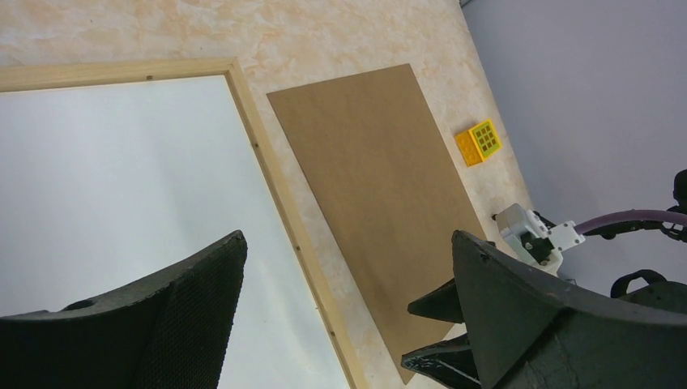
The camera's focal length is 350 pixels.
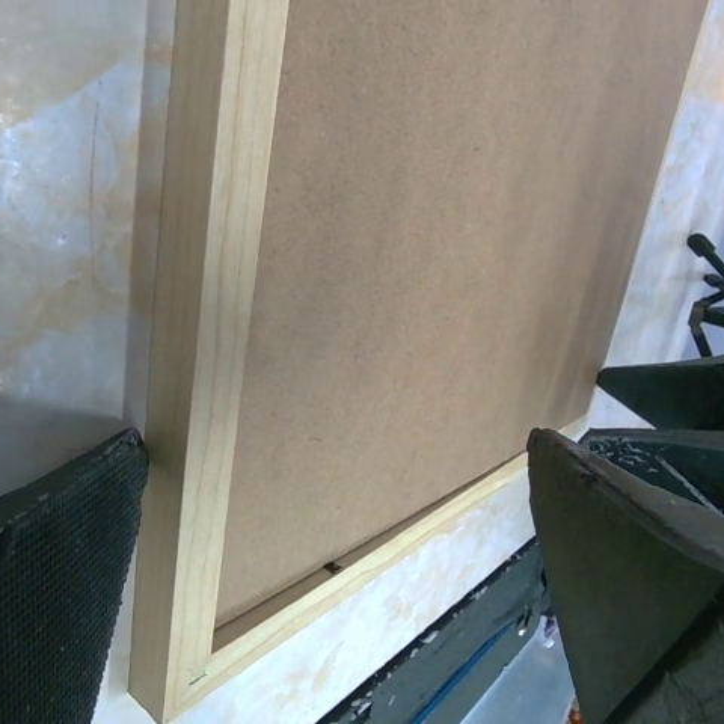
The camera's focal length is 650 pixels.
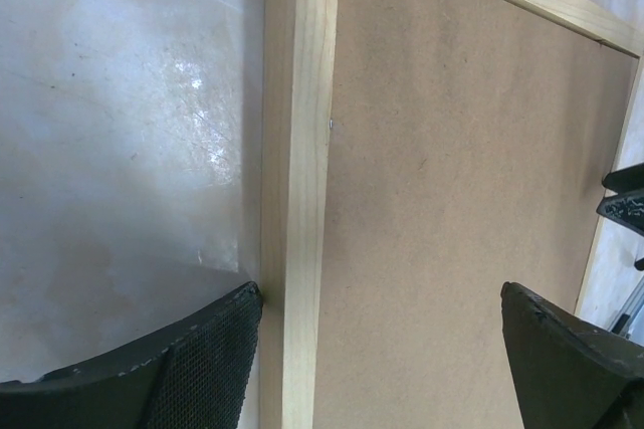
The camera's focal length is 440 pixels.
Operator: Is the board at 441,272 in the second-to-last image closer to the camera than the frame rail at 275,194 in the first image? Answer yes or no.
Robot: yes
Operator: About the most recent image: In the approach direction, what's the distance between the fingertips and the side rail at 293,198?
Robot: 0.6 inches
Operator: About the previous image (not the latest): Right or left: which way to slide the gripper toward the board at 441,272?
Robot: right
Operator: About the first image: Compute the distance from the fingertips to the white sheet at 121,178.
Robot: 10.1 inches
